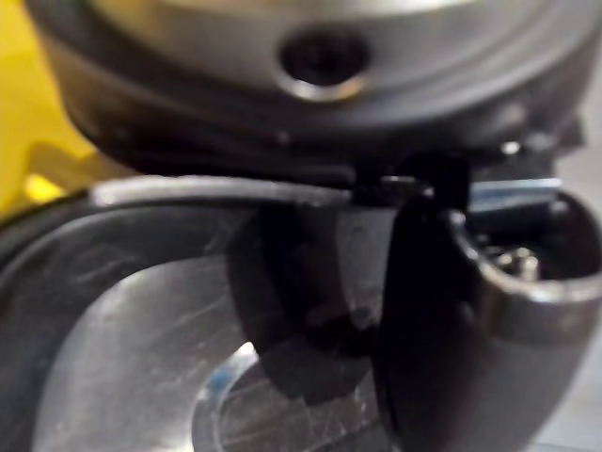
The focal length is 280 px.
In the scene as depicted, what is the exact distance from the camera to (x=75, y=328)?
5.2cm

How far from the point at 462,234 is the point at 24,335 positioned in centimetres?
6.9

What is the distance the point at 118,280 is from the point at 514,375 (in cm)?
6.6

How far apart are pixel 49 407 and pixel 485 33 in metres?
0.103

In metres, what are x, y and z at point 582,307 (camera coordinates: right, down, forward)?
(0.030, 0.007, 0.030)

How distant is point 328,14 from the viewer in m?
0.043

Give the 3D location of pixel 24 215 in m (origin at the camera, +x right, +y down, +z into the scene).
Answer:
(-0.044, -0.004, 0.042)

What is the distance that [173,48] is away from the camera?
43 mm

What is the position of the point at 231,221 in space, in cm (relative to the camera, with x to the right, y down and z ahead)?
(-1.7, -0.4, 5.8)

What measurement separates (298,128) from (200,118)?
0.052ft

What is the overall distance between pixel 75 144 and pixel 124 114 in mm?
13

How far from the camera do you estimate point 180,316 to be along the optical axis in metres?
0.058

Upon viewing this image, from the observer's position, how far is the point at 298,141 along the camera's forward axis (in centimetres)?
4.8

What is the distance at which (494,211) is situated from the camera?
0.120 ft

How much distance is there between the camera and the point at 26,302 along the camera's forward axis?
4.5cm

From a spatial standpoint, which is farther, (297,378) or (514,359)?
(297,378)

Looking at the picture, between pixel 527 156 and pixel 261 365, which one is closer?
pixel 527 156

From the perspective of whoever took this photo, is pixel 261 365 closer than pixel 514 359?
No

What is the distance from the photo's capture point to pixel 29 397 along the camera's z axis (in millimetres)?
47

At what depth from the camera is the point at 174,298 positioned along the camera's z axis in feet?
0.188

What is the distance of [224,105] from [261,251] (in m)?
0.029
